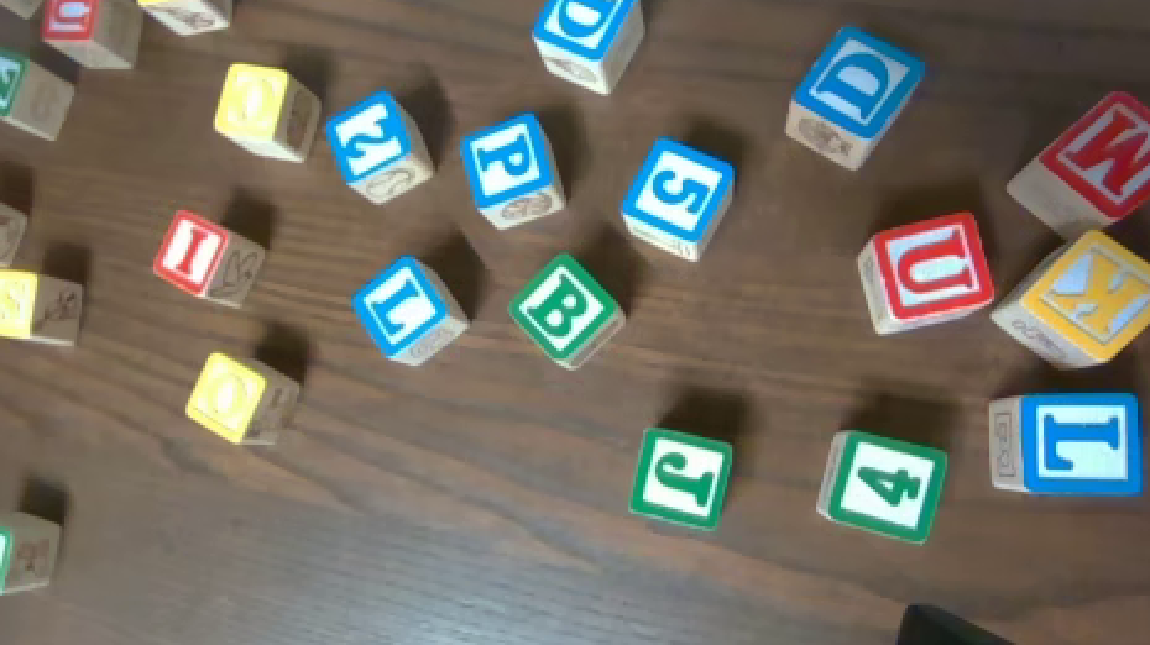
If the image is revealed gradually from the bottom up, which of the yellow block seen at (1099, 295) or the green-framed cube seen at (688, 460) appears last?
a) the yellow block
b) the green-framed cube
a)

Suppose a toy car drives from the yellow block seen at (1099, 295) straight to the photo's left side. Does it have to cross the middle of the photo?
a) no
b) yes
b)

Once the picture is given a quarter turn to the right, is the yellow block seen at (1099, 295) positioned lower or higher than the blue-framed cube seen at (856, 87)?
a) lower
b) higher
a)

